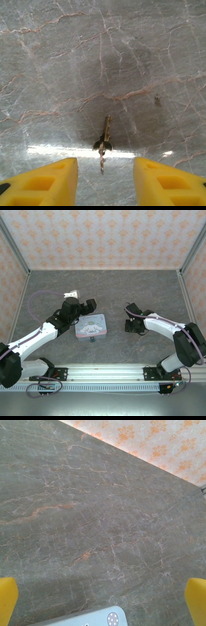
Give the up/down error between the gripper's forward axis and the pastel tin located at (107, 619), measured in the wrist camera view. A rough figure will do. 11 centimeters down.
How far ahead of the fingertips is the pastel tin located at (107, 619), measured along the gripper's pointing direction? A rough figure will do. ~6 centimeters.
